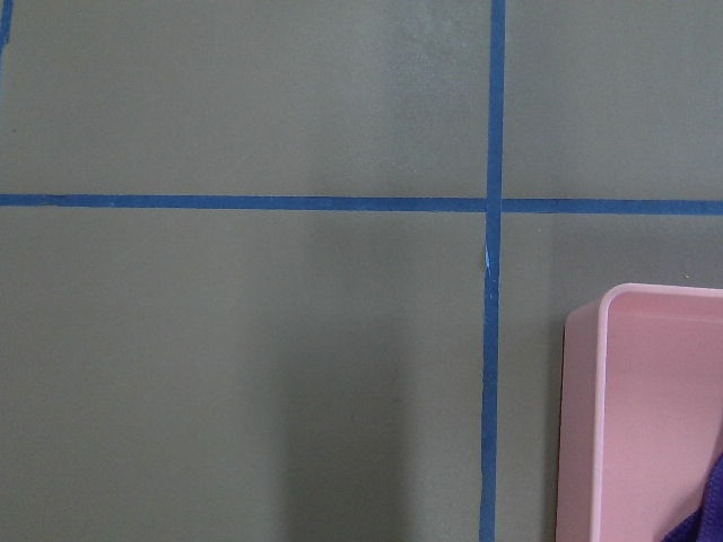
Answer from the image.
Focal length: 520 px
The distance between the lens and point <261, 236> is 0.391 m.
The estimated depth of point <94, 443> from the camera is 0.392 m.
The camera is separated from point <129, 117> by 0.413 m.
